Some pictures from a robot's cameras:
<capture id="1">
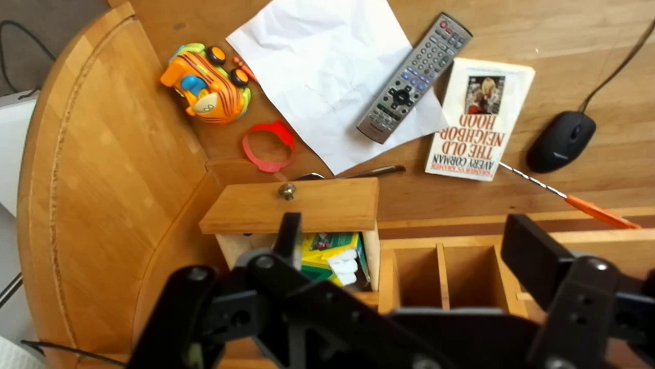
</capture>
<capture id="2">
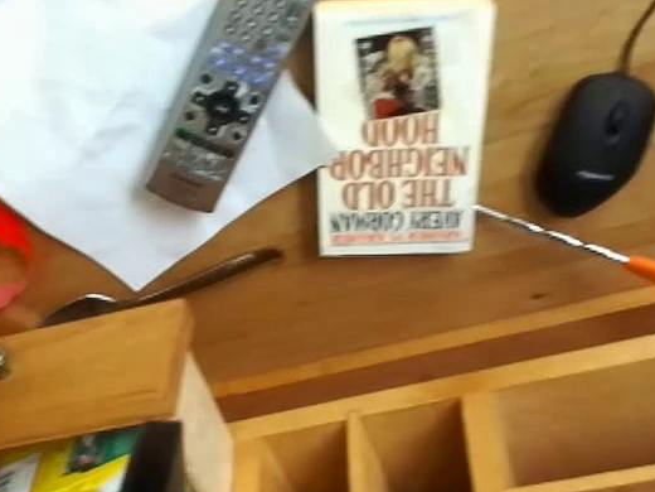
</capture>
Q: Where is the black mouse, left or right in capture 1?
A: right
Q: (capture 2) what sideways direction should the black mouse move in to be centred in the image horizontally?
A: left
